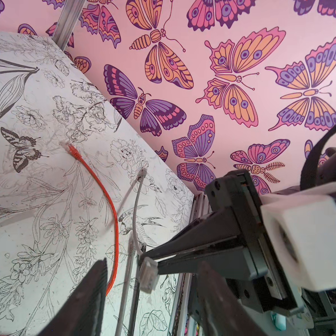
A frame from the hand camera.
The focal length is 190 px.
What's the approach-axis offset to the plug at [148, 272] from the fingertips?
1.1 inches
